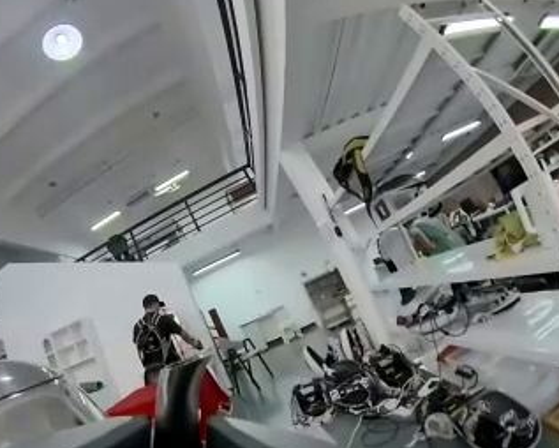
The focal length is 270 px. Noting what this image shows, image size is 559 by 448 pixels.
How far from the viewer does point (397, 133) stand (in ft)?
5.80

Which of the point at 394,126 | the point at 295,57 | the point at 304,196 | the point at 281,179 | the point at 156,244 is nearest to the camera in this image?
the point at 394,126

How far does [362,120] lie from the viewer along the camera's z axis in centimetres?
389.2

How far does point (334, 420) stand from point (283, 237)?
4.91 meters

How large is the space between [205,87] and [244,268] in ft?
13.60

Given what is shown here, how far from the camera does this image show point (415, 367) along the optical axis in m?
1.92

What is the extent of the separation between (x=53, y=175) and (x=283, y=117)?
6066mm

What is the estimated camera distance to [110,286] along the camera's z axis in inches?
134.53

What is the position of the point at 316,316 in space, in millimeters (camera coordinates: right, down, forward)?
(911, 2041, 6047)

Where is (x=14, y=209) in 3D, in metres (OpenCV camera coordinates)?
(-6.763, -0.835, 4.852)

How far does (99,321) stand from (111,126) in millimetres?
4586

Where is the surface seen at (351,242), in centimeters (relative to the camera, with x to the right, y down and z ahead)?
(71.4, 16.9, 278.0)

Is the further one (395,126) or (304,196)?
(304,196)

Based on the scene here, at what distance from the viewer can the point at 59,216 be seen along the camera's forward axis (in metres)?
6.22

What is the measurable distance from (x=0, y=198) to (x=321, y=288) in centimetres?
824.9

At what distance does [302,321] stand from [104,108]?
646.5 centimetres

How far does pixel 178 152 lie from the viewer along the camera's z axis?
757.2 cm

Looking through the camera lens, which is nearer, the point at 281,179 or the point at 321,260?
the point at 281,179

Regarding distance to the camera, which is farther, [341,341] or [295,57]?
[341,341]

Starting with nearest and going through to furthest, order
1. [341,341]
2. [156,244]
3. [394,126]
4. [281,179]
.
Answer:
1. [394,126]
2. [341,341]
3. [281,179]
4. [156,244]

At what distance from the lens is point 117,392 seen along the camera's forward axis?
293.4 cm

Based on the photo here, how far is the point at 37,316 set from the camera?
3014mm

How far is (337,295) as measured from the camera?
20.471ft
